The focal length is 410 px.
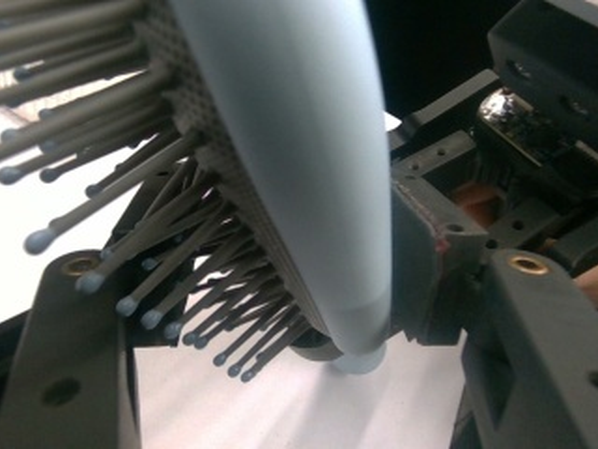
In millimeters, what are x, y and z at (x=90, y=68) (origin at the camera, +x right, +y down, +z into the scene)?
(-31, -23, 58)

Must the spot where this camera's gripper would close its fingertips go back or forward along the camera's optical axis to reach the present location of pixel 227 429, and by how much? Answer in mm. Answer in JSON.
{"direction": "forward", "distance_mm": 68}

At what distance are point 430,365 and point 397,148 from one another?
16.1cm

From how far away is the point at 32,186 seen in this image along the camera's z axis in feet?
0.743

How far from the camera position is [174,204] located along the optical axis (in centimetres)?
7.1

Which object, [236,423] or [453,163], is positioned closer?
[453,163]

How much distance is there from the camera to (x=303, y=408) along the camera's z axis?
0.654ft

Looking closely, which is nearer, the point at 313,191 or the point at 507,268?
the point at 313,191

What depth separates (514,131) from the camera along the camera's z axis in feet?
0.442

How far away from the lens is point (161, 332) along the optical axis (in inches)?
3.07

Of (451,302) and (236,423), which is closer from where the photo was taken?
(451,302)

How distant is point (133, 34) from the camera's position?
5.9 cm

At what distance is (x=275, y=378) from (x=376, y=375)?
6.3cm

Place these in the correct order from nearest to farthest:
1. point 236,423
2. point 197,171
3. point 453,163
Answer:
point 197,171 < point 453,163 < point 236,423

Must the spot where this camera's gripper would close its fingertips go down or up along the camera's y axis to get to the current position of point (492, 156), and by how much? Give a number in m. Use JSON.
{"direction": "up", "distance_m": 0.019}

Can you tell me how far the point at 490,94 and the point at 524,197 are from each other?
41mm

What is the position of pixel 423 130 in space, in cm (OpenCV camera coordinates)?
(4.5, -3.4, 15.2)

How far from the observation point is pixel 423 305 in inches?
3.61

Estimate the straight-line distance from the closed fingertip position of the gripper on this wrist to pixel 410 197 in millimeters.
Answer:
34

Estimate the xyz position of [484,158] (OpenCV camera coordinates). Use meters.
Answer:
(0.064, -0.023, 0.147)

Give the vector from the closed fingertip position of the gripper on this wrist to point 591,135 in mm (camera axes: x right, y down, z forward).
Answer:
(85, -20, 10)

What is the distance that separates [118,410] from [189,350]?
0.157 m

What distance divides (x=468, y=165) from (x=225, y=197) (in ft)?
0.347

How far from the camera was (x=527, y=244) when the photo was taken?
126 mm

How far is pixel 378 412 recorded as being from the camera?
0.216 meters

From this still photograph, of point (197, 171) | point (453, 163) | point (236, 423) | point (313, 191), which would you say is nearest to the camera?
point (313, 191)

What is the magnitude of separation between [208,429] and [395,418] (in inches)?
4.00
